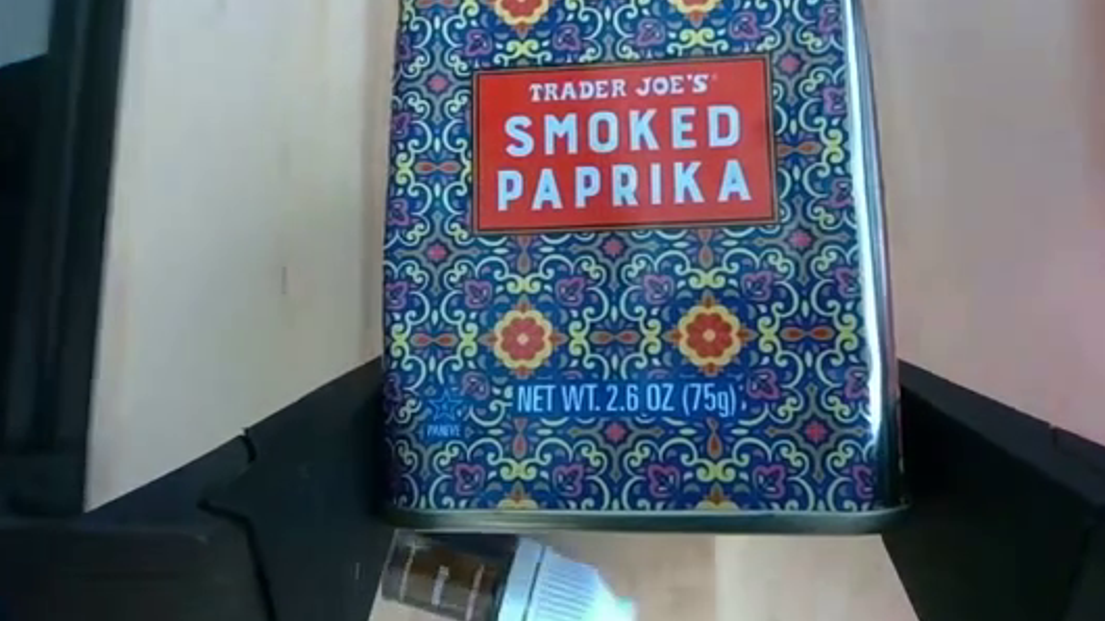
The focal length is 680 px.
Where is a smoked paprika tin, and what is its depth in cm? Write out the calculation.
Pixel: (639, 319)
Edge pixels: (386, 214), (882, 214)
Span in the image = 882 - 386 = 496 px
True span: about 6.0 cm
Distance = focal length * true span / span in the image = 680 * 6.0 / 496 = 8.2 cm
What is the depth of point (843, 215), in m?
0.078
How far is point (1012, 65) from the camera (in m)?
0.155
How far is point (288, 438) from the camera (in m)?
0.073
